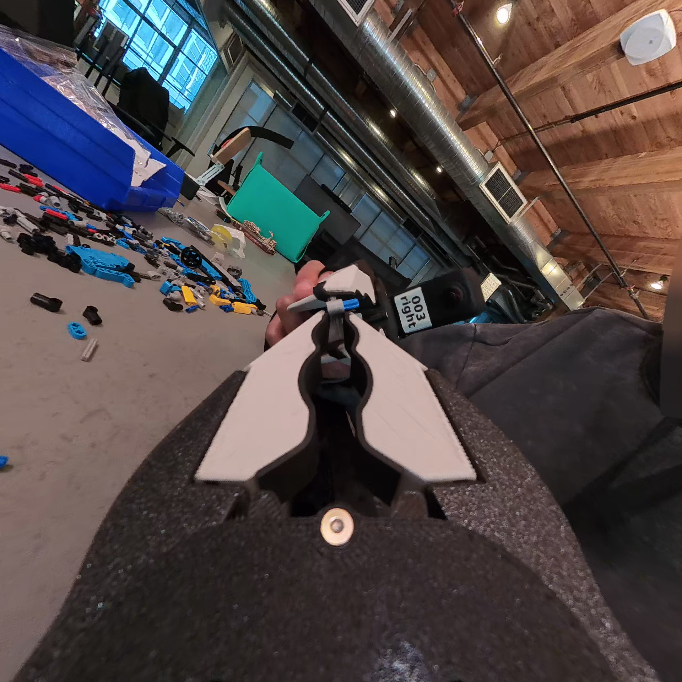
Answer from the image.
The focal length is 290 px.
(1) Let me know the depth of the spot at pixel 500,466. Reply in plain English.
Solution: The camera is separated from the spot at pixel 500,466 by 7 centimetres.
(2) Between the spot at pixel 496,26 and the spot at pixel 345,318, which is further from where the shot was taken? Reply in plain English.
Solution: Between the spot at pixel 345,318 and the spot at pixel 496,26, the greater distance from the camera belongs to the spot at pixel 496,26.
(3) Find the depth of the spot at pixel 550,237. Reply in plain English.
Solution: In camera coordinates, the spot at pixel 550,237 has a depth of 443 centimetres.
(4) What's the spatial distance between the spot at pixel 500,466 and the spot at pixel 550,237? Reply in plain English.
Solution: Between the spot at pixel 500,466 and the spot at pixel 550,237, the distance is 566 centimetres.
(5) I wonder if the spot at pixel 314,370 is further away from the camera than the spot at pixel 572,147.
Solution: nope
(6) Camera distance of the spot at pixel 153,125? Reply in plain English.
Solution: From the viewpoint of this photo, the spot at pixel 153,125 is 254 centimetres away.
